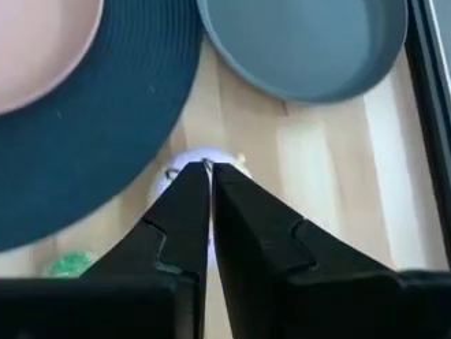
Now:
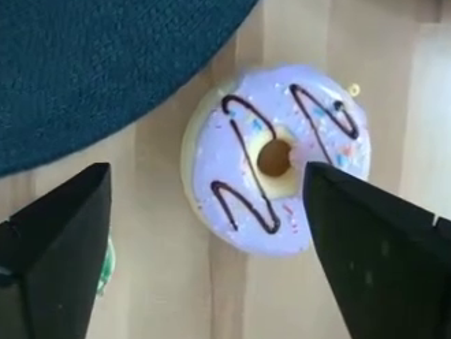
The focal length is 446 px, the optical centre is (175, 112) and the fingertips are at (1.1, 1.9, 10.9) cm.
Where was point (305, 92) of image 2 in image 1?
[211, 160]
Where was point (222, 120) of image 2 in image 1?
[167, 183]
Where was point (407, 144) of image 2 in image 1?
[283, 188]
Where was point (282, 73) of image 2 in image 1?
[197, 152]
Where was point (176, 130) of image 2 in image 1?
[142, 196]
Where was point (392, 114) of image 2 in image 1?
[271, 171]
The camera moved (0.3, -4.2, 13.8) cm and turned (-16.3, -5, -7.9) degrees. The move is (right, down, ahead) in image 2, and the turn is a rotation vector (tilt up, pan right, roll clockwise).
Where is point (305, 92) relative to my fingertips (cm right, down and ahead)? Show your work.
In image 1: (211, 160)
Lens distortion: small
With the camera's turn undone = (211, 160) rotated by (16.3, 5, 7.9) degrees = (253, 40)
Disparity in x = 253 - 305 = -52 px
Pixels from centre = 253 - 175 = 78 px
Depth = (focal length * move right - pixels from centre * move ahead) / disparity = (446 * 0.3 - 78 * 13.8) / (-52) = (133.8 - 1076.4) / (-52) = -942.6 / (-52) = 18.1 cm
Right of the camera = (x - centre x) * depth / focal length = (305 - 175) * 18.1 / 446 = 5.3 cm
Down from the camera = (y - centre y) * depth / focal length = (92 - 112) * 18.1 / 446 = -0.8 cm
From the fingertips = (right, down, depth) - fingertips = (5.3, -0.8, 18.1) - (1.1, 1.9, 10.9) = (4.2, -2.7, 7.2) cm
Between the fingers? no
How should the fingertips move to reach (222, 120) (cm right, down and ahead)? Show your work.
In image 1: (167, 183)
Lens distortion: small
With the camera's turn undone = (167, 183) rotated by (16.3, 5, 7.9) degrees = (205, 56)
Disparity in y = 56 - 120 = -64 px
Pixels from centre = 56 - 112 = -56 px
Depth = (focal length * move down - pixels from centre * move ahead) / disparity = (446 * (-4.2) - (-56) * 13.8) / (-64) = (-1873.2 - (-772.8)) / (-64) = -1100.4 / (-64) = 17.2 cm
Right of the camera = (x - centre x) * depth / focal length = (222 - 175) * 17.2 / 446 = 1.8 cm
Down from the camera = (y - centre y) * depth / focal length = (120 - 112) * 17.2 / 446 = 0.3 cm
From the fingertips = (right, down, depth) - fingertips = (1.8, 0.3, 17.2) - (1.1, 1.9, 10.9) = (0.7, -1.6, 6.3) cm
Between the fingers? no
